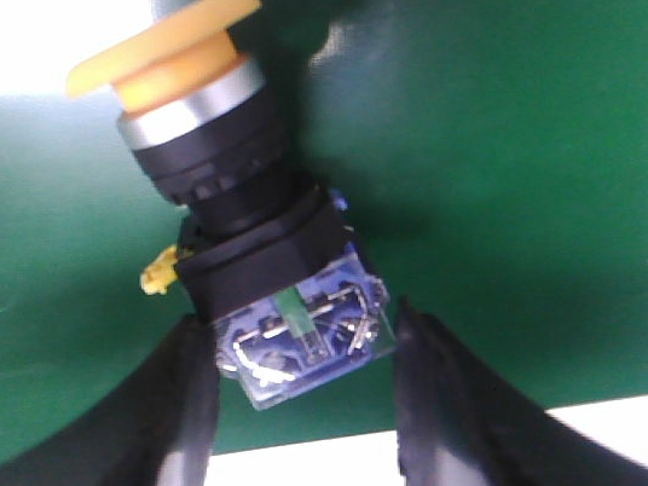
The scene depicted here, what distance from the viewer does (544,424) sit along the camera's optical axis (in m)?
0.076

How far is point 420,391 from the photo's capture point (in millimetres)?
95

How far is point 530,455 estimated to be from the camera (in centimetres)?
6.8

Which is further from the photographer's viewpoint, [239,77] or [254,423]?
[254,423]

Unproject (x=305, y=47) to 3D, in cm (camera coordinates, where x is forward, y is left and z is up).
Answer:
(12.1, 0.4, 4.0)

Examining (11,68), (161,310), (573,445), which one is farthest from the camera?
(161,310)

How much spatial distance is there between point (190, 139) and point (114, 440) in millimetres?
48

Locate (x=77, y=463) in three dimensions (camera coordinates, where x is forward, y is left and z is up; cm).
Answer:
(6.5, 2.6, -2.4)

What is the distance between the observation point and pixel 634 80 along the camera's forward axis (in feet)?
0.424

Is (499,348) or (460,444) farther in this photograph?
(499,348)

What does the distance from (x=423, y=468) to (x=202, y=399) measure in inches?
1.42

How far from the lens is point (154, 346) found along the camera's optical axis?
0.142m

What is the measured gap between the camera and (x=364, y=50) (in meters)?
0.122

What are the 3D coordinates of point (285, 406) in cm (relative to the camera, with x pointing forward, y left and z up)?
(15.3, 1.0, -4.1)

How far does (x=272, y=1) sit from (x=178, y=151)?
4.2cm

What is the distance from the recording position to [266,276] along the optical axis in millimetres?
106

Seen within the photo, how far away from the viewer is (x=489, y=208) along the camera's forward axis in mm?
137

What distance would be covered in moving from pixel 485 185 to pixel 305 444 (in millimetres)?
83

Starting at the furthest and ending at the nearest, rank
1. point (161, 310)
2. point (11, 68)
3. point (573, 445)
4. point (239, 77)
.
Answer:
point (161, 310)
point (11, 68)
point (239, 77)
point (573, 445)

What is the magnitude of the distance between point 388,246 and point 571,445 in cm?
7.2

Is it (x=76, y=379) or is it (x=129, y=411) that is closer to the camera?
(x=129, y=411)

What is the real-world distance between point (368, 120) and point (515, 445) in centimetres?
7.6

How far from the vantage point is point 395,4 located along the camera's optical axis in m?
0.119
